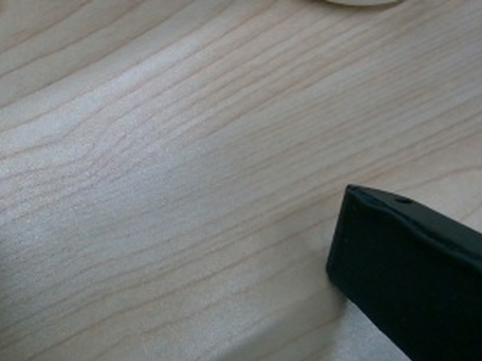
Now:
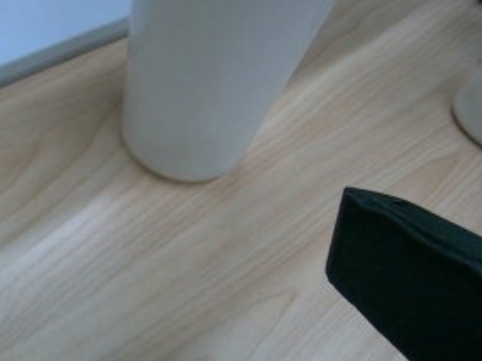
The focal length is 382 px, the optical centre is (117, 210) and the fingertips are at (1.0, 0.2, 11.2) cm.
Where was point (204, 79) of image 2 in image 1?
out of view
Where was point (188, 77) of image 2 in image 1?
out of view
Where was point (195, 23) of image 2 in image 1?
out of view
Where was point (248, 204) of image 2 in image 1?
[439, 43]
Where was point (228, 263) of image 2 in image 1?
[407, 117]
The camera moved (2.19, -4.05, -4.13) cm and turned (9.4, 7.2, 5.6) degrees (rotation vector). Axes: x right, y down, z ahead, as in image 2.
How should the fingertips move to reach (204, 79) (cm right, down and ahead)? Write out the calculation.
In image 1: out of view, so can't triangulate
Depth by eye ≈ 14.0 cm
Right of the camera = (x - centre x) · depth / focal length = (204 - 117) · 14.0 / 382 = 3.2 cm
Down from the camera = (y - centre y) · depth / focal length = (79 - 210) · 14.0 / 382 = -4.8 cm
Offset = (right, down, depth) - fingertips = (3.2, -4.8, 14.0) - (1.0, 0.2, 11.2) = (2.2, -5.0, 2.8) cm
Between the fingers? no
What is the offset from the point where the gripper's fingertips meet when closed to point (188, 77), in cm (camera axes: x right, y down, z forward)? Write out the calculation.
In image 1: out of view, so can't triangulate
Depth by eye ≈ 14.2 cm
Right of the camera = (x - centre x) · depth / focal length = (188 - 117) · 14.2 / 382 = 2.6 cm
Down from the camera = (y - centre y) · depth / focal length = (77 - 210) · 14.2 / 382 = -4.9 cm
Offset = (right, down, depth) - fingertips = (2.6, -4.9, 14.2) - (1.0, 0.2, 11.2) = (1.6, -5.1, 3.0) cm
Between the fingers? no
